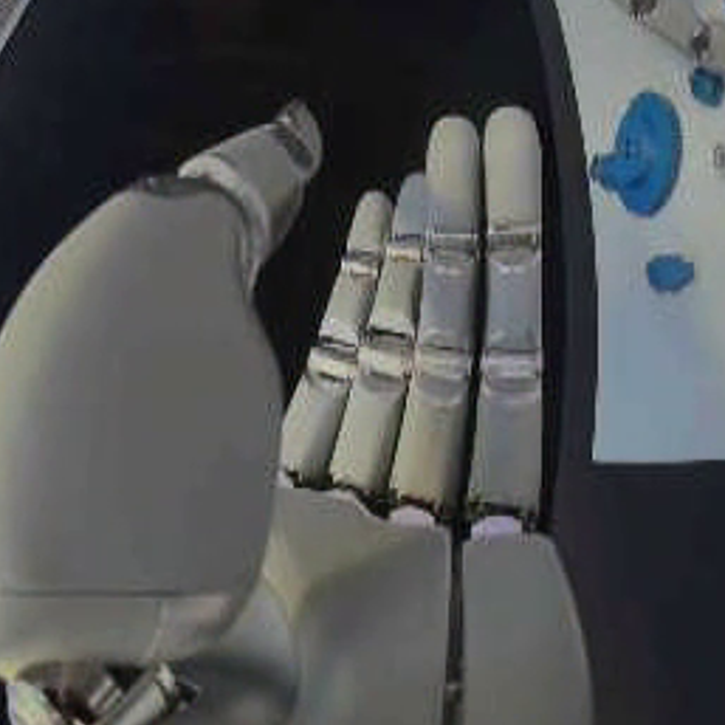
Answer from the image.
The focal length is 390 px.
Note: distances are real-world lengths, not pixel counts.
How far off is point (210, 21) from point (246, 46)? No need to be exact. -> 0.16 metres
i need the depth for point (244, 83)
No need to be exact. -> 0.72 metres
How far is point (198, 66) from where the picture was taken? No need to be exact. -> 0.73 metres
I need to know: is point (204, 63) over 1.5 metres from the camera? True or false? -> false
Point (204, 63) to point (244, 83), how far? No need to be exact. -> 0.13 metres
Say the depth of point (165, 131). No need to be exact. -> 0.70 metres
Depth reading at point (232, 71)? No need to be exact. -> 0.73 metres
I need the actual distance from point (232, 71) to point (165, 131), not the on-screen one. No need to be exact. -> 0.20 metres
